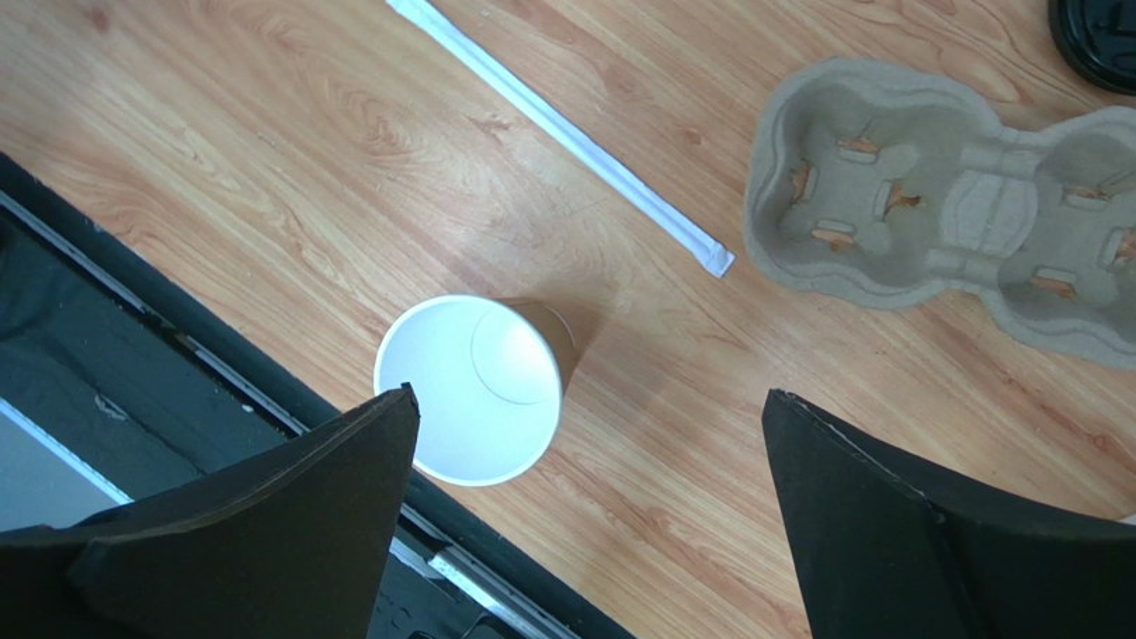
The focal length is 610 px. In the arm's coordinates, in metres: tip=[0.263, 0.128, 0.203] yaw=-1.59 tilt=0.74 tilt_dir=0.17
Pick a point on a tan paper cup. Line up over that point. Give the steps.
Tan paper cup: at (483, 351)
Where the gripper would land: (649, 309)
Error right in the picture ~ -0.098 m
Error up in the picture ~ -0.028 m
Picture right, in the arm's axes = (cos(yaw), sin(yaw)) = (cos(-1.59), sin(-1.59)) = (-0.019, -1.000)
Picture up, in the arm's axes = (-sin(yaw), cos(yaw)) = (1.000, -0.019)
Move = error right * picture right + error up * picture up = -0.098 * (-0.019, -1.000) + (-0.028) * (1.000, -0.019) = (-0.026, 0.099) m
Goal = tip + move = (0.263, 0.128) + (-0.026, 0.099) = (0.237, 0.227) m
Distance to move = sqrt((-0.026)**2 + 0.099**2) = 0.102 m
Lined up already (within 0.02 m)? 0.102 >= 0.02, so no
